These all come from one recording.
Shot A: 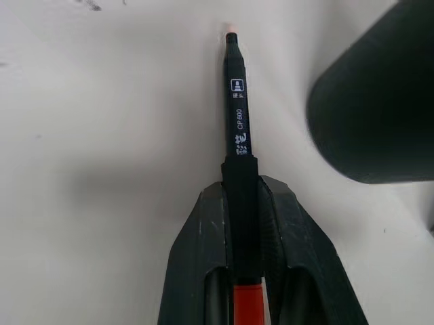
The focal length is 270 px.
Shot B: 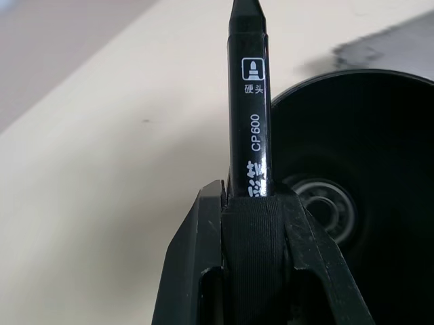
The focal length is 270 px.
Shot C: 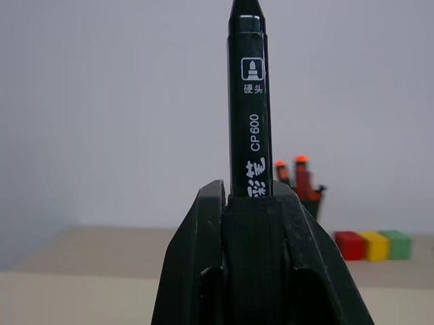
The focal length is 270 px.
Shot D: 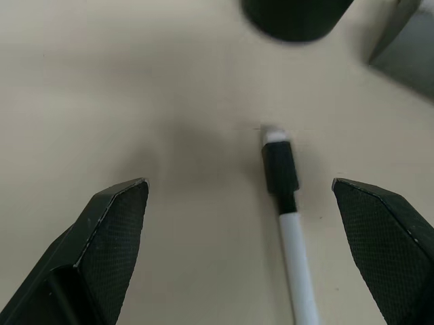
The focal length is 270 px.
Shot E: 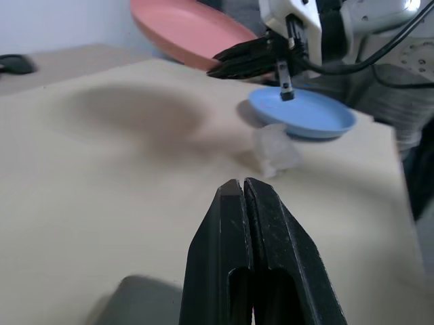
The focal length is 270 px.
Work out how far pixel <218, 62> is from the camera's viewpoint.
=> 27.2 centimetres.
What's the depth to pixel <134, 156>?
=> 30.9 centimetres.
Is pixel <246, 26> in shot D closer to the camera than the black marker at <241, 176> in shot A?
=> Nope.
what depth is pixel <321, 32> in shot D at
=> 14.3 centimetres.
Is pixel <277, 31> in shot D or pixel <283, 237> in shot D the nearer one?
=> Pixel <283, 237> in shot D.
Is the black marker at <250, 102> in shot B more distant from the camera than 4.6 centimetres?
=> Yep.
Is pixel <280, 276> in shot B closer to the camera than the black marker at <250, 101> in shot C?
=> Yep.
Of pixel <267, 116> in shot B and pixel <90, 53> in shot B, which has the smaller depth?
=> Pixel <267, 116> in shot B.
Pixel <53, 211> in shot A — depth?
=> 8.7 centimetres.
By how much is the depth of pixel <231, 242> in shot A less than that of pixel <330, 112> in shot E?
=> 45.7 centimetres.
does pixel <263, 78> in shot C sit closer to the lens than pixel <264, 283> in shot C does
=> Nope.
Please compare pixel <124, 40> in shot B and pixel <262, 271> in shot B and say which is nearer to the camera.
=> Pixel <262, 271> in shot B.
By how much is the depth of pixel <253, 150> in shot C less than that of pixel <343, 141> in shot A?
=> 2.1 centimetres.
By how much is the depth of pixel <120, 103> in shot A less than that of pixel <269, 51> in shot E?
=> 15.7 centimetres.
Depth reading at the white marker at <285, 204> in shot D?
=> 11.5 centimetres.
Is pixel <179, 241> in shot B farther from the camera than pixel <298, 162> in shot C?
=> Nope.
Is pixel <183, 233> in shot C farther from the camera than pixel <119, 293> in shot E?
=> Nope.
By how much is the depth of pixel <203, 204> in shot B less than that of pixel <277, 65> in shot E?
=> 18.4 centimetres.
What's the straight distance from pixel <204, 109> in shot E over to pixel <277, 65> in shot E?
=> 21.0 centimetres.
